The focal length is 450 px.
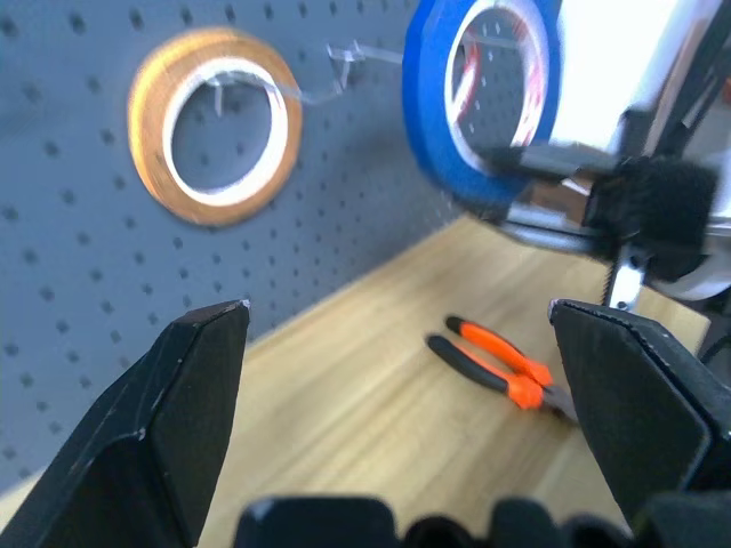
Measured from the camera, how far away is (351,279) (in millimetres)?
434

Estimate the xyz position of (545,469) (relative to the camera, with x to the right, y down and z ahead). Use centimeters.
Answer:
(12.6, 13.7, 31.4)

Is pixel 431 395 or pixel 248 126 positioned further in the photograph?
pixel 431 395

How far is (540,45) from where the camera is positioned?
0.231 m

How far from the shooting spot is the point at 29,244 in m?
0.223

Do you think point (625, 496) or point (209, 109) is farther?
point (209, 109)

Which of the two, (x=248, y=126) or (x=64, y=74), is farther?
(x=248, y=126)

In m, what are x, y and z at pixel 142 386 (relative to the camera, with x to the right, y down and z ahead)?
(-0.033, 0.017, 0.067)

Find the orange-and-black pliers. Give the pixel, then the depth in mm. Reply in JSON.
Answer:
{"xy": [525, 391], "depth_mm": 348}

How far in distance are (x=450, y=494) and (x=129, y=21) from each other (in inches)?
12.78

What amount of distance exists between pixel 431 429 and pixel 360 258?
0.567 feet

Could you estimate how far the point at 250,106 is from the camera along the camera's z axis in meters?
0.270

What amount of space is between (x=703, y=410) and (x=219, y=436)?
0.259ft

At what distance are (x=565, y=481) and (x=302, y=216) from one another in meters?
0.269

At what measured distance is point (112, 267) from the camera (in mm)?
257

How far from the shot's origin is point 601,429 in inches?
3.37

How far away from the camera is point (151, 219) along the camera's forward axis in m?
0.258

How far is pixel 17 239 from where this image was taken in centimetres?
21.9
